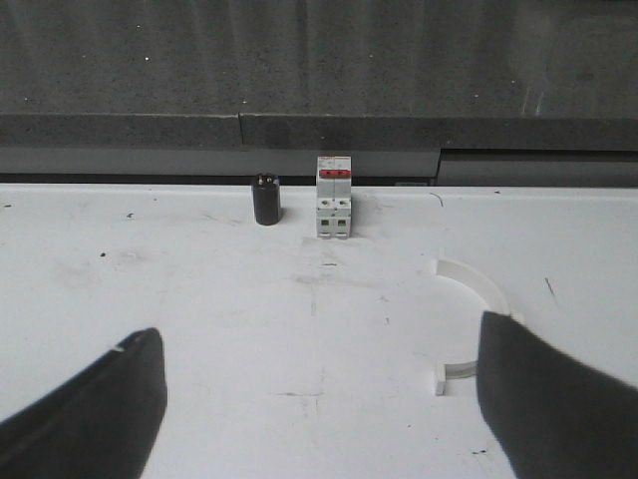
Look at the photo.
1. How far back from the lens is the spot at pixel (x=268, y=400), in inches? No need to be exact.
15 inches
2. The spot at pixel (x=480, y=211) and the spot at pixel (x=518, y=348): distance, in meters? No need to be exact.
0.48 meters
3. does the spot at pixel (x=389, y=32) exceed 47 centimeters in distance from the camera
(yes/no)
yes
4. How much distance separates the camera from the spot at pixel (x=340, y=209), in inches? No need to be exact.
19 inches
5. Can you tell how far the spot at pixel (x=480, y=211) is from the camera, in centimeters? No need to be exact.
55 centimeters
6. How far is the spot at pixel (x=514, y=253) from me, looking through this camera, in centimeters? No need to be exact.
50 centimeters
